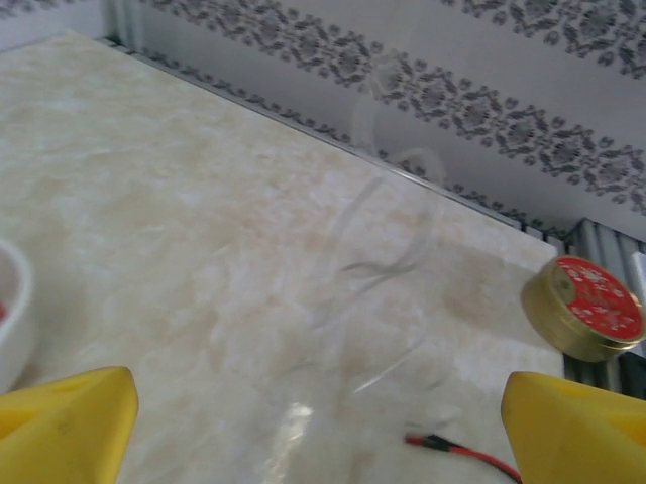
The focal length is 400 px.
- depth of the spot at pixel 263,354
Reply in plain English.
- It's roughly 29.6 cm from the lens.
- depth check: the spot at pixel 263,252 beyond the spot at pixel 617,262? Reply YES or NO.
- NO
- Range to the spot at pixel 433,283? Reply in plain English.
- The depth is 38.3 cm.
- The spot at pixel 94,241 — depth? Reply in plain English.
- 32.7 cm from the camera.
- What's the front-to-back distance from the spot at pixel 125,305 to the spot at pixel 78,97, relative to the camera? Reply in plain English.
- Around 15.6 cm deeper.
- distance from the spot at pixel 94,241 to the spot at pixel 617,262? Reply in plain English.
- approx 56.9 cm
